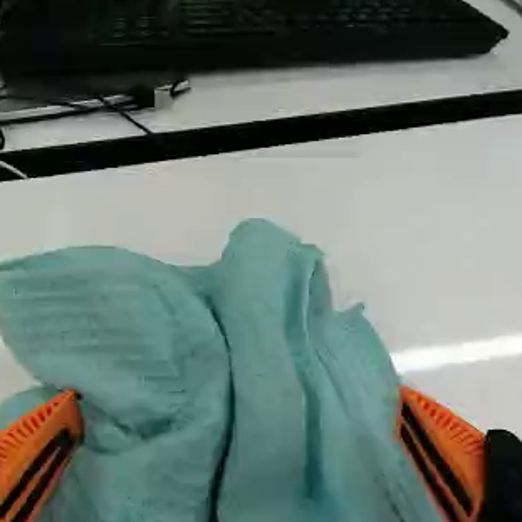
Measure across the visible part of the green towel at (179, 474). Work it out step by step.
True size ~ 14.5 cm
Edge pixels: (51, 501), (391, 430)
Size in pixels = sqrt((391 - 51)**2 + (501 - 430)**2) = 347 px
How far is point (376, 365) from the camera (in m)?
0.200
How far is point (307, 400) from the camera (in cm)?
18.1
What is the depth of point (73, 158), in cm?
30.8
